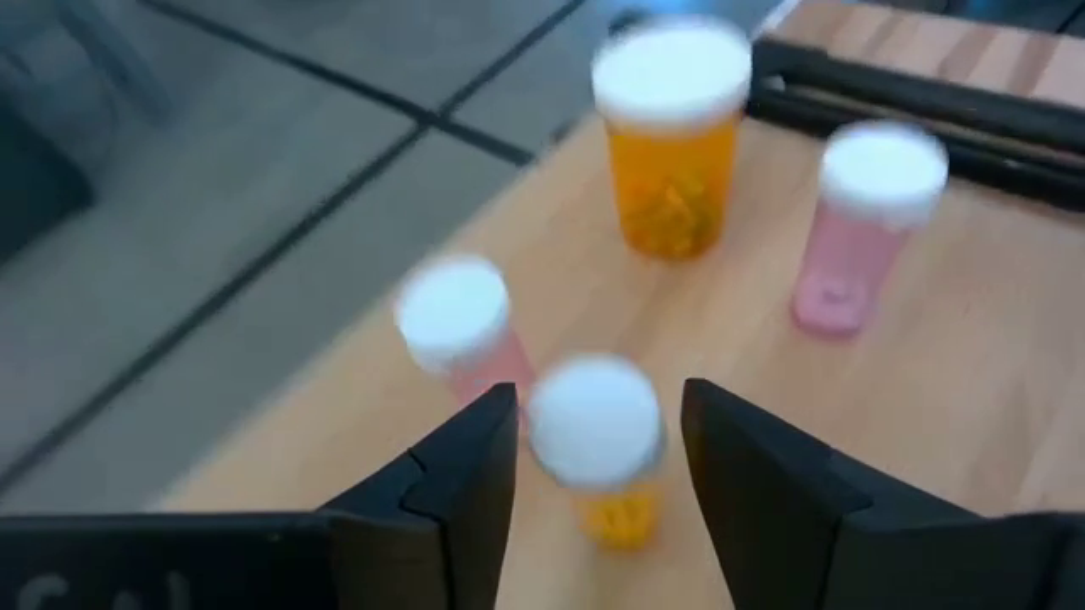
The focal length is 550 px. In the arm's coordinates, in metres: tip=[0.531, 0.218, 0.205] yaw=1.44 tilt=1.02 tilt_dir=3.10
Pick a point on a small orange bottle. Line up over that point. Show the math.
Small orange bottle: at (597, 444)
Going straight down, the gripper lands at: (598, 405)
Gap right in the picture ~ -0.001 m
Gap up in the picture ~ -0.010 m
Picture right, in the arm's axes = (cos(yaw), sin(yaw)) = (cos(1.44), sin(1.44)) = (0.130, 0.991)
Picture up, in the arm's axes = (-sin(yaw), cos(yaw)) = (-0.991, 0.130)
Move = gap right * picture right + gap up * picture up = -0.001 * (0.130, 0.991) + (-0.010) * (-0.991, 0.130) = (0.010, -0.002) m
New position = tip + move = (0.531, 0.218) + (0.010, -0.002) = (0.541, 0.216) m
Length of the move = sqrt(0.010**2 + (-0.002)**2) = 0.010 m
Lined up to begin with (within 0.02 m)? 0.010 < 0.02, so yes
